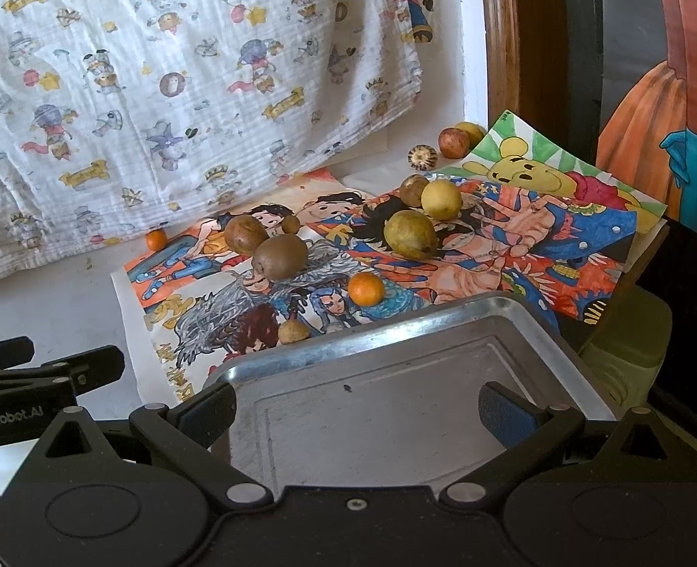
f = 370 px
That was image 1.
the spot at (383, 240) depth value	18.7 inches
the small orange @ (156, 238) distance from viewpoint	20.1 inches
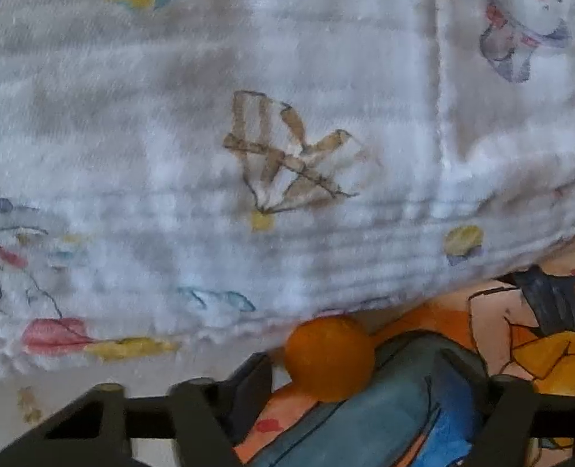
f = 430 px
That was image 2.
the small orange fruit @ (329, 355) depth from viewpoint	5.6 inches
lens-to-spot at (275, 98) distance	3.6 inches
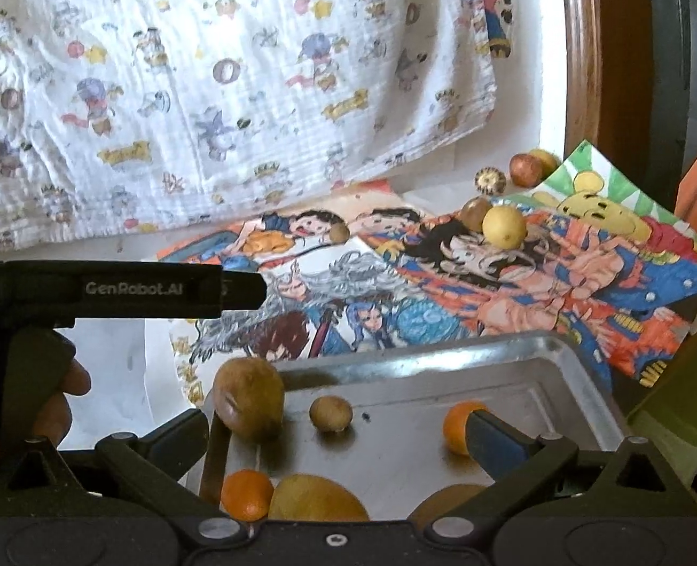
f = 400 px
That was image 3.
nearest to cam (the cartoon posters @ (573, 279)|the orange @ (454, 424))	the orange
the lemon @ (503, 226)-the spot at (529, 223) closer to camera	the lemon @ (503, 226)
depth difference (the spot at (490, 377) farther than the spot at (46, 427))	6.6 inches
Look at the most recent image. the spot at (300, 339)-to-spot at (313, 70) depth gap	5.2 inches
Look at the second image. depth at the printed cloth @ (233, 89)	3.5 inches
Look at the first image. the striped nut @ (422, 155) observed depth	24.6 inches
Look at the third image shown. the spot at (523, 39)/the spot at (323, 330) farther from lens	the spot at (523, 39)
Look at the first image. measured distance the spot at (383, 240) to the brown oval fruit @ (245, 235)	6.8 inches
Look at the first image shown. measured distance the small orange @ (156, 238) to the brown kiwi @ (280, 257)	9.5 inches
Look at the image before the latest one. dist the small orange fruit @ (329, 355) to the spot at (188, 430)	2.8 inches
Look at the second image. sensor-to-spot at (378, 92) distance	3.8 inches
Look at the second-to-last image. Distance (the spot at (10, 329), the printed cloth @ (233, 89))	3.7 inches
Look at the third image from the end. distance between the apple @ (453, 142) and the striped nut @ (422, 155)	3.9 inches
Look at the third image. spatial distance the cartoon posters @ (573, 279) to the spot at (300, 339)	12.0 inches
